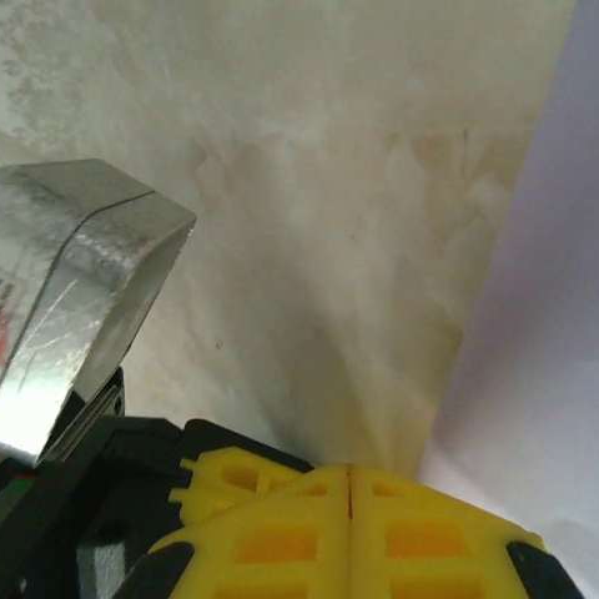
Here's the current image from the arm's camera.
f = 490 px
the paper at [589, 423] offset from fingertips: right: 4.2 cm / up: 1.6 cm / back: 0.1 cm
